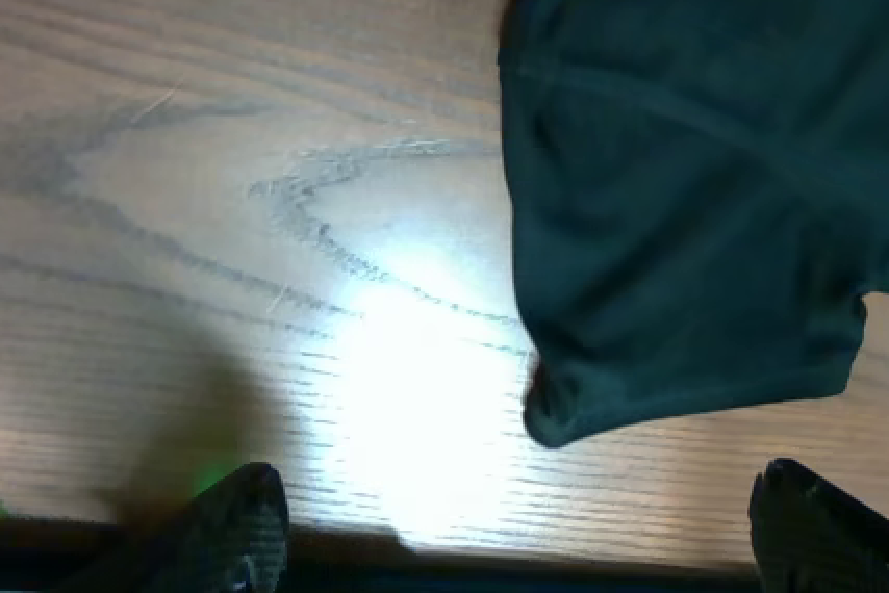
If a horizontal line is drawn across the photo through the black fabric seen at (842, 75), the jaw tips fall below it.
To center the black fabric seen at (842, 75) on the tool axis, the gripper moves 0.131m right and 0.018m up.
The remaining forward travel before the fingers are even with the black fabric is 0.208m.
